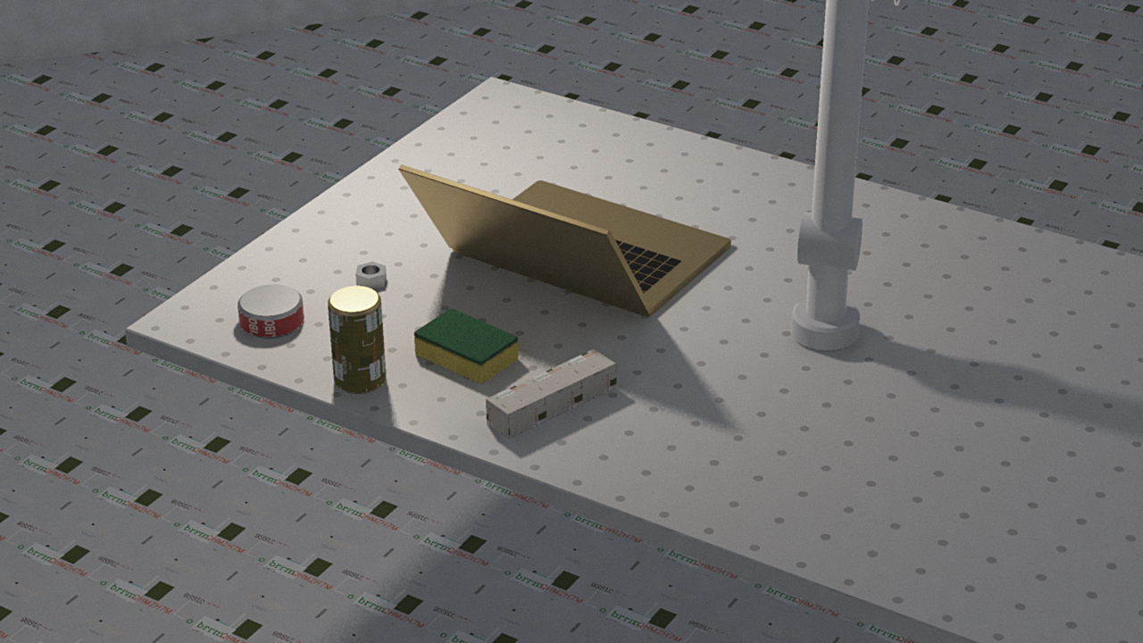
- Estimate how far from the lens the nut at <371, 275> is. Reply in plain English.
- 3.06 m from the camera.
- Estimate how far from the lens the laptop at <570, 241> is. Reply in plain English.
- 2.90 m from the camera.
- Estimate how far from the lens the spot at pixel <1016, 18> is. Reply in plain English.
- 5.77 m from the camera.
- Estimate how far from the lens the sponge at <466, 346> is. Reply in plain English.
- 2.88 m from the camera.
